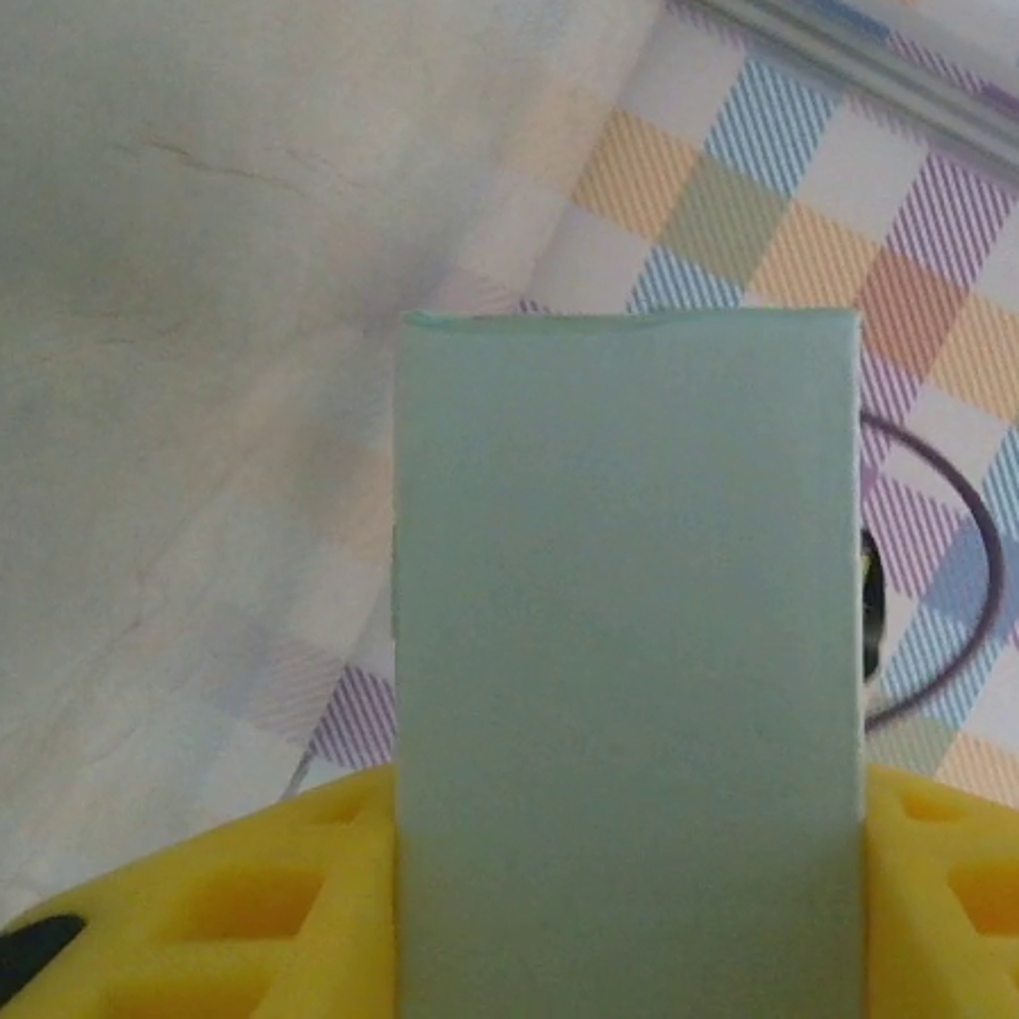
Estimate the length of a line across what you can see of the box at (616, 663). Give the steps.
True size: about 3.9 cm
Edge pixels: (398, 663), (861, 663)
Apparent size = 861 - 398 = 463 px
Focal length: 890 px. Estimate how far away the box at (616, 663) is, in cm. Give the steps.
Depth = focal length * true size / apparent size = 890 * 3.9 / 463 = 7.5 cm
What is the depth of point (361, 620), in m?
0.664
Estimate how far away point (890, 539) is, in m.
0.797
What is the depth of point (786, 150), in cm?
76.2
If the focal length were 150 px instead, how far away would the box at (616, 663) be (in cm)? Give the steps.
Depth = focal length * true size / apparent size = 150 * 3.9 / 463 = 1.3 cm
